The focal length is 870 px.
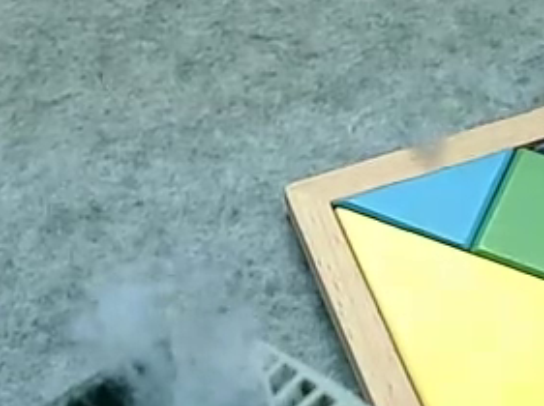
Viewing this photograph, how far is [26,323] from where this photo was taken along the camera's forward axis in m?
0.210

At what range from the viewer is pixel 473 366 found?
0.184 metres

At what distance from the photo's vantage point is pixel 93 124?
0.250 meters

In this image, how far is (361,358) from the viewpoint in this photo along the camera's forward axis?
0.188 m

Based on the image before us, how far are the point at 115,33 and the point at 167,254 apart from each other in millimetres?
88

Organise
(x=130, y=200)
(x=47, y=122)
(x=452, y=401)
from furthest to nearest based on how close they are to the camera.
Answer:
(x=47, y=122), (x=130, y=200), (x=452, y=401)

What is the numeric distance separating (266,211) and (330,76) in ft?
0.168

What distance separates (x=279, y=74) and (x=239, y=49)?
0.66 inches

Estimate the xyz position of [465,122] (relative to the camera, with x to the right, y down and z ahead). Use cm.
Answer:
(5.2, -2.1, 23.9)

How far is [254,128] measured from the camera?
0.244m

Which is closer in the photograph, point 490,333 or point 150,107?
point 490,333

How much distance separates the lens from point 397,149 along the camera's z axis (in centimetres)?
22.4

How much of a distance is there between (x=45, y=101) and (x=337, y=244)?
10.5cm

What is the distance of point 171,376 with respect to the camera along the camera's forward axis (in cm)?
11.9

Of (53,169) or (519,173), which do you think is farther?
(53,169)

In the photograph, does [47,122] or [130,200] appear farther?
[47,122]

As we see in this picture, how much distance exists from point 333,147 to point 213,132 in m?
0.034

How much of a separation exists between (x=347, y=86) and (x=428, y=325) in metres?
0.086

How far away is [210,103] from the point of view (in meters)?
0.251

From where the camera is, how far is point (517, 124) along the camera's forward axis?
0.742 ft

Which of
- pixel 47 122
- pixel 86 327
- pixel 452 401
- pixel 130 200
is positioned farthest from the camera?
pixel 47 122

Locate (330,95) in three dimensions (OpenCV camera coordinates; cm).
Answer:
(1.6, -3.0, 24.9)

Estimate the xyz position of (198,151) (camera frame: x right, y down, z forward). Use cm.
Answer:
(-2.0, -1.4, 24.0)
